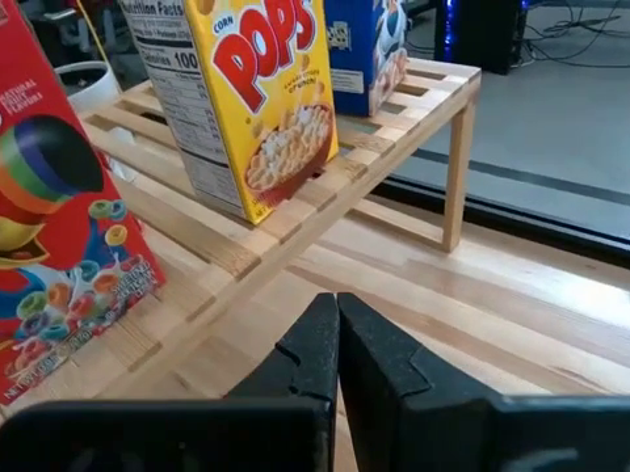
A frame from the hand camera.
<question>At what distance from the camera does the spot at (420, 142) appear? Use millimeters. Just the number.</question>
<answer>272</answer>
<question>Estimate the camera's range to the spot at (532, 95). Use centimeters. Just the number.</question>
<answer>228.9</answer>
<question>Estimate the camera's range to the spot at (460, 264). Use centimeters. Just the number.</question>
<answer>39.3</answer>
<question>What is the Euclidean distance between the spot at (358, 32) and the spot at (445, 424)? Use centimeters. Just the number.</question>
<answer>22.6</answer>
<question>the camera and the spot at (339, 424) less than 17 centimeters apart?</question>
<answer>no</answer>
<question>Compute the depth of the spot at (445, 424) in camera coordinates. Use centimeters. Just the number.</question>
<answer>4.6</answer>
